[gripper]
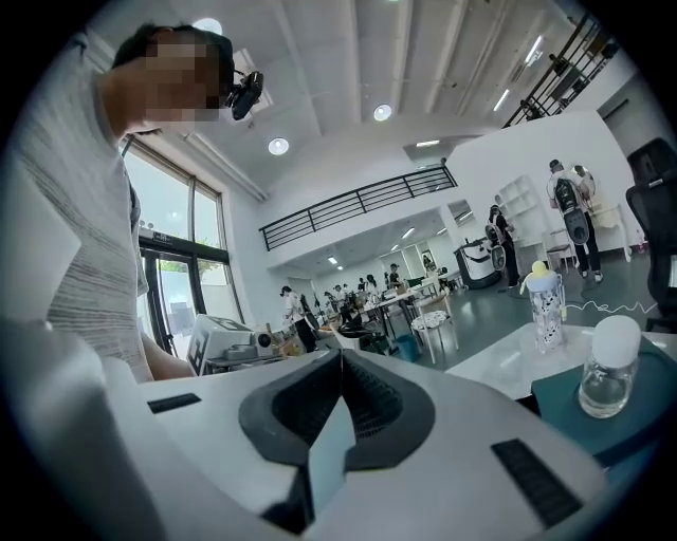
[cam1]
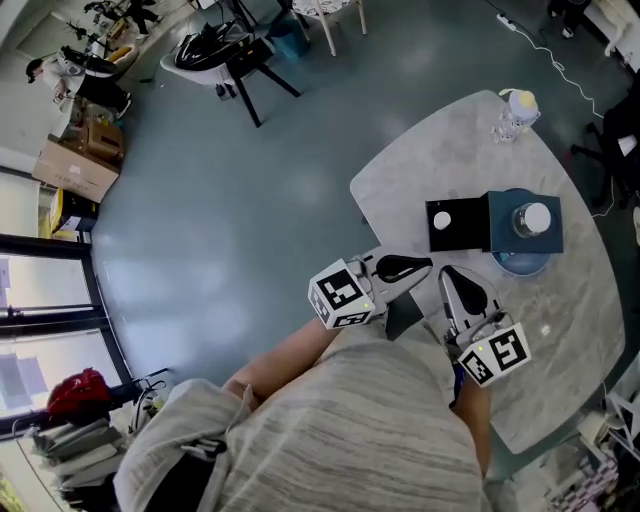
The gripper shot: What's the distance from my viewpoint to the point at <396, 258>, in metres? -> 5.04
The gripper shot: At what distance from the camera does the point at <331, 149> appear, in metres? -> 4.03
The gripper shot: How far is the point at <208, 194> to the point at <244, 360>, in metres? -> 4.60
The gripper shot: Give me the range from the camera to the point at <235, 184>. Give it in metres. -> 3.52
